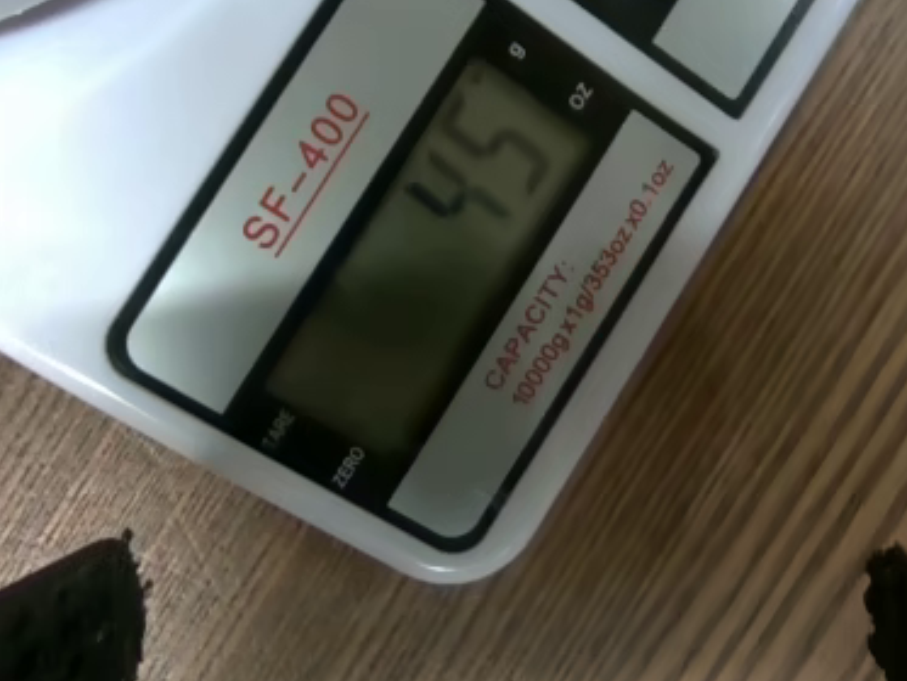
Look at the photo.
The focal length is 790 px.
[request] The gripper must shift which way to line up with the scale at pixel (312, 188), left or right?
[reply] Relative to the gripper, the scale at pixel (312, 188) is on the left.
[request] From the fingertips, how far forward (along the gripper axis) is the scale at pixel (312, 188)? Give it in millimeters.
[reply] Along the tool axis, the scale at pixel (312, 188) sits beyond the tool tip by 28 millimeters.
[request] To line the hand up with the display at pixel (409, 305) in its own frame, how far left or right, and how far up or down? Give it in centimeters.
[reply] To line the gripper up with the display at pixel (409, 305) in its own frame, it should move 1.5 centimeters left and 2.6 centimeters up.
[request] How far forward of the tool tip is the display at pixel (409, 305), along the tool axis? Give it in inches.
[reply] Along where the gripper points, the separation between its tips and the display at pixel (409, 305) is 1.0 inches.
